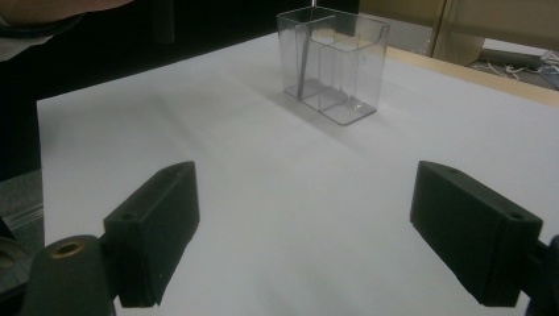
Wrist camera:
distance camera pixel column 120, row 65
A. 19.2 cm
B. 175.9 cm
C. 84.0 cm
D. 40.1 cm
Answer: C. 84.0 cm
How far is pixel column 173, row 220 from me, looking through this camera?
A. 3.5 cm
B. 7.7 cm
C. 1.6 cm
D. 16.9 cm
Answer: B. 7.7 cm
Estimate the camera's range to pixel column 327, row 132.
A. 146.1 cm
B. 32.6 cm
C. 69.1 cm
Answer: B. 32.6 cm
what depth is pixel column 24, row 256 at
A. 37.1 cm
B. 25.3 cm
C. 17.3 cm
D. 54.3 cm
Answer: A. 37.1 cm
